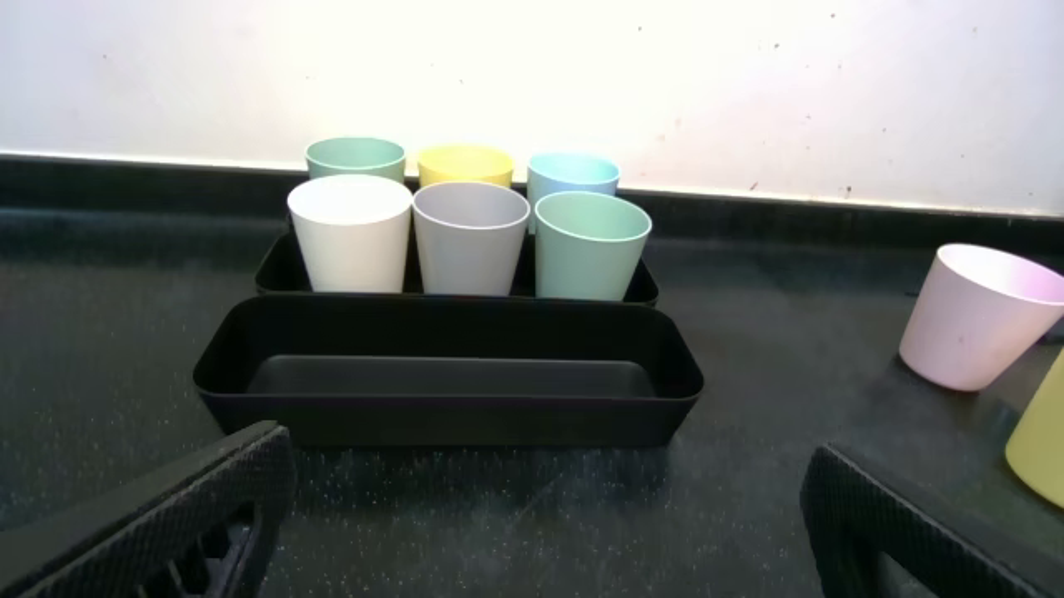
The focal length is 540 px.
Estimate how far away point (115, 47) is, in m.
0.406
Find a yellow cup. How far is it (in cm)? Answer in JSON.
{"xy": [1036, 442], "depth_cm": 29.7}
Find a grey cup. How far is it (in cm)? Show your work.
Location: (463, 206)
Edges: (416, 238), (522, 238)
Span in the image = 522 - 416 = 106 px
True span: about 6.6 cm
Distance from the camera = focal length * true span / span in the image = 540 * 6.6 / 106 = 33.6 cm
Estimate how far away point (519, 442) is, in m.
0.291
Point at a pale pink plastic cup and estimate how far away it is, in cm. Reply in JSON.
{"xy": [988, 308], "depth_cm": 33.0}
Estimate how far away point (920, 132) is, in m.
0.500
